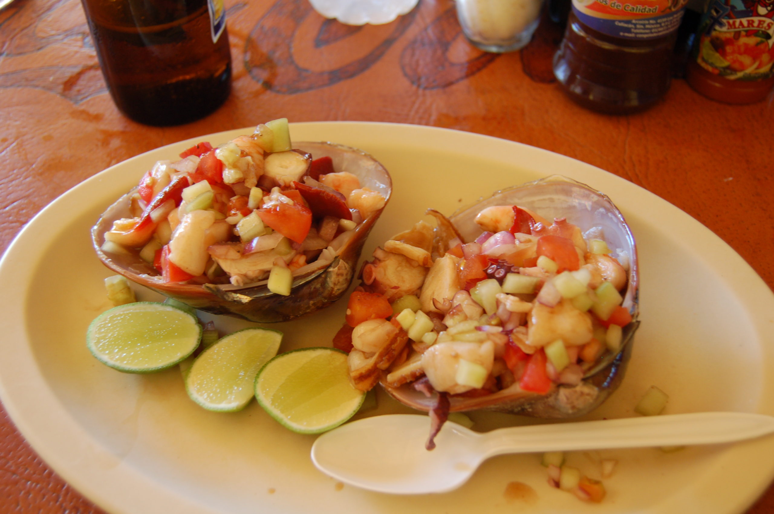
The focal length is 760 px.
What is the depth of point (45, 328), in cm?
27.7
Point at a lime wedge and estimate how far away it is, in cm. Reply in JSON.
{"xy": [143, 336], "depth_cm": 27.3}
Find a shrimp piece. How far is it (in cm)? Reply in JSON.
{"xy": [450, 361], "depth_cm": 23.4}
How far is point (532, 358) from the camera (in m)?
0.23
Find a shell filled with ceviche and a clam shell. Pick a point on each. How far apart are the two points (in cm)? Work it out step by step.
Shell filled with ceviche: pixel (501, 305), depth ≈ 24.1 cm
Clam shell: pixel (256, 293), depth ≈ 26.0 cm
Offset across the image ≈ 8.1 cm
Depth offset = 26.0 − 24.1 = 1.9 cm
Total distance = √(offset across the image² + depth offset²) = √(8.1² + 1.9²) = 8.3 cm
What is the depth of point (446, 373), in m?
0.23
